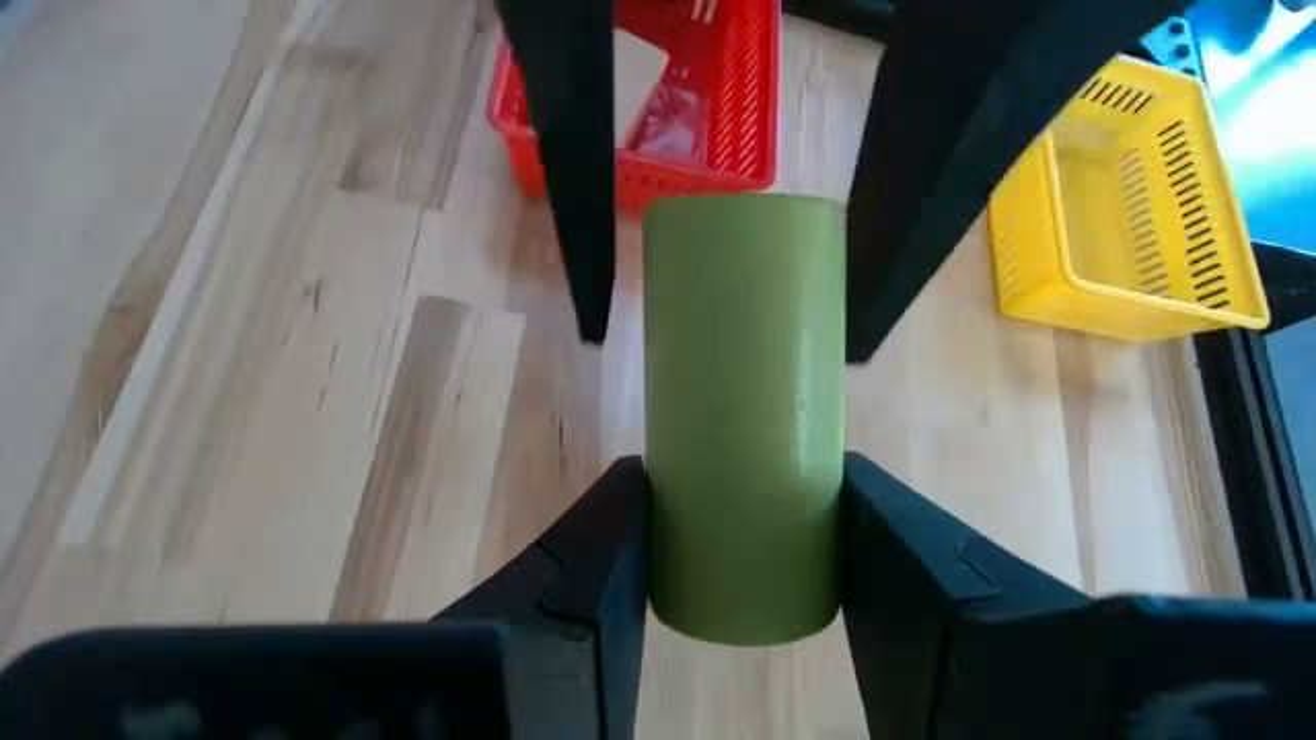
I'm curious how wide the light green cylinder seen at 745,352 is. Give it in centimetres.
2.8 centimetres
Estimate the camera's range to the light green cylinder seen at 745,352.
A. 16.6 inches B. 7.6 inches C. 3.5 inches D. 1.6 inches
C.
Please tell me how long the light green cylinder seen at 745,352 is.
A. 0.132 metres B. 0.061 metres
B.
